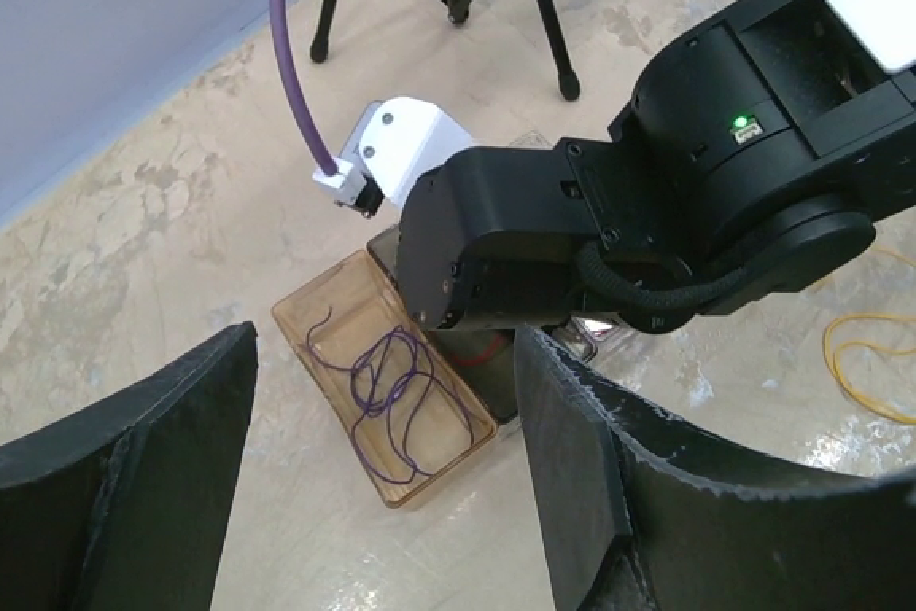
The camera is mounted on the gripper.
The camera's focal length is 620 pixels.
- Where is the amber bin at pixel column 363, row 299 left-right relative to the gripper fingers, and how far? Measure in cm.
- Left: 3.4 cm
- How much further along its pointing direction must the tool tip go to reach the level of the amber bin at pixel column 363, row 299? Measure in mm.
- 213 mm
